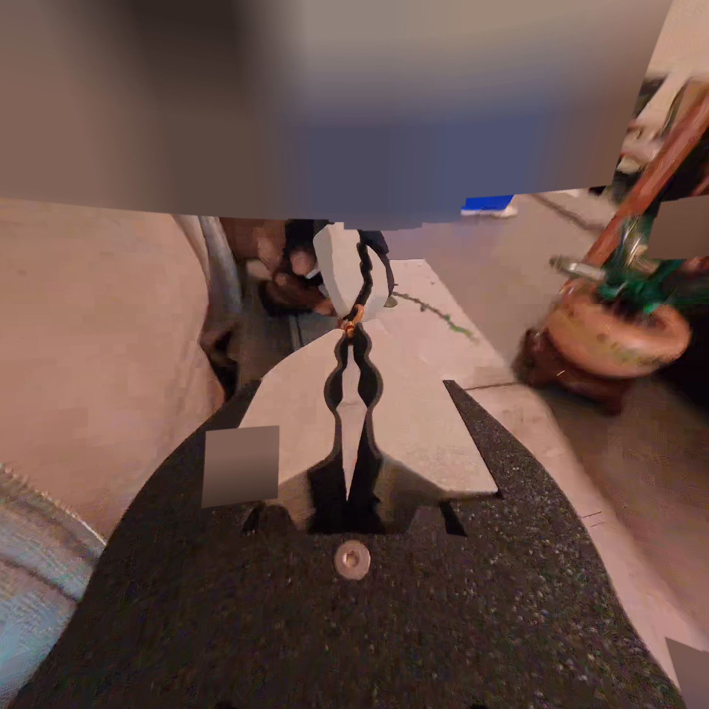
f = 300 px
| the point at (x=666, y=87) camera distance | 342 centimeters |
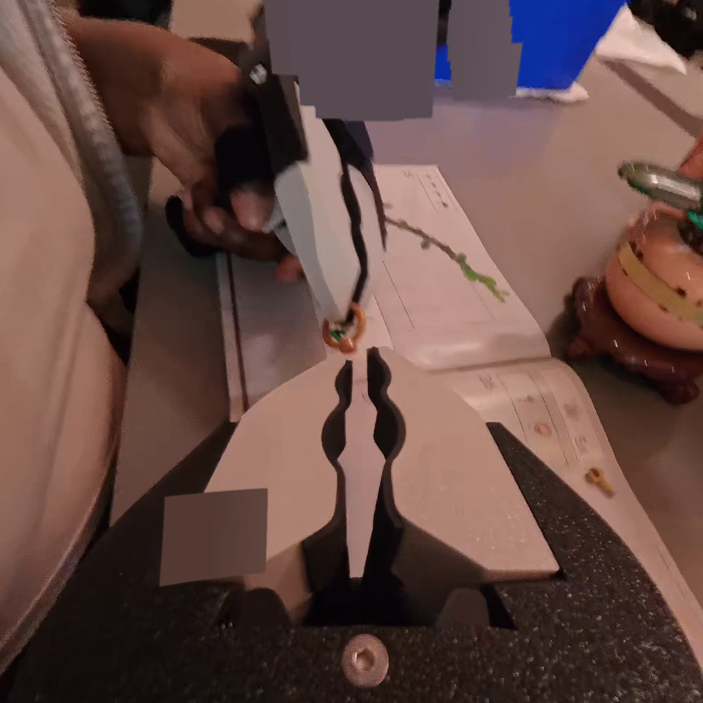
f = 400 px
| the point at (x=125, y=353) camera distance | 22 centimeters |
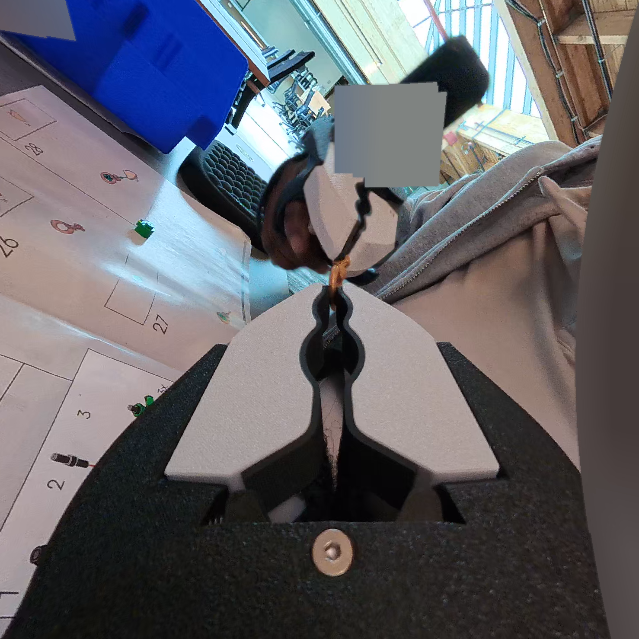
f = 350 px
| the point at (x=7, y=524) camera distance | 9 centimeters |
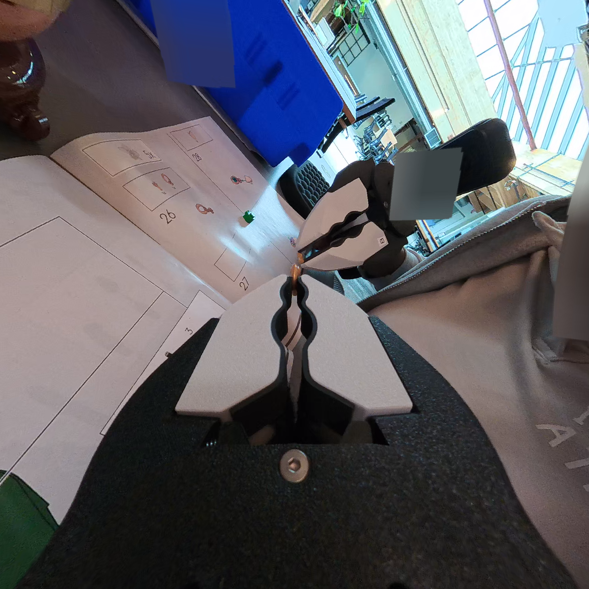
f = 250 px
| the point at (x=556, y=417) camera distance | 16 centimeters |
